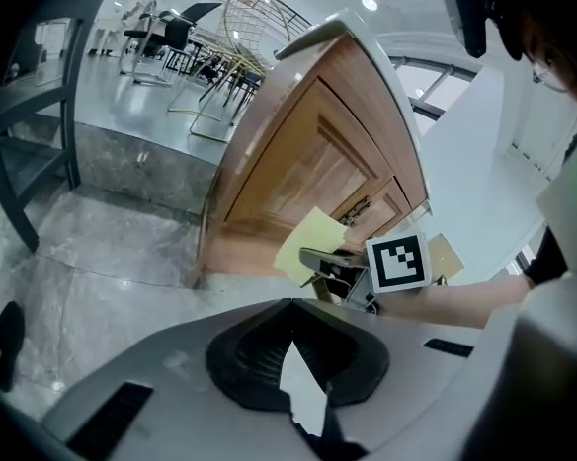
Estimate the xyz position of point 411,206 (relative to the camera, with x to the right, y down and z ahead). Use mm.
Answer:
(428, -81, 429)

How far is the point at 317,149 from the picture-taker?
21.7cm

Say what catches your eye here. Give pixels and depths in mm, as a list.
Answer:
- cloth [310, 243]: 253 mm
- cabinet [315, 152]: 220 mm

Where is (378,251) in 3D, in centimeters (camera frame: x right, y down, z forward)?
(10.2, 2.4, 15.3)

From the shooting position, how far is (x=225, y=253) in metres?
0.523

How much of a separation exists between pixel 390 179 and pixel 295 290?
678mm

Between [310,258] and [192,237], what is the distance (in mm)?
591

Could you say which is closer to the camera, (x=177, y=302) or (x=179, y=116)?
(x=177, y=302)

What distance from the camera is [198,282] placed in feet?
1.660

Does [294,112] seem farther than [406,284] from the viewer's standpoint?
Yes

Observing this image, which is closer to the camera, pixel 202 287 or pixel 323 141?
pixel 323 141

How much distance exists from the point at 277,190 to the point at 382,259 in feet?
0.646

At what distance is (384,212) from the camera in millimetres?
414

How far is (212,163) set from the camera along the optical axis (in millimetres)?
525

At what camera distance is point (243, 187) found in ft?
0.754

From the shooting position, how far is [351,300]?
17.4 centimetres

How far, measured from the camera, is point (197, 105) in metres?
0.848

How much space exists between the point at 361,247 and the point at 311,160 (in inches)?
17.20
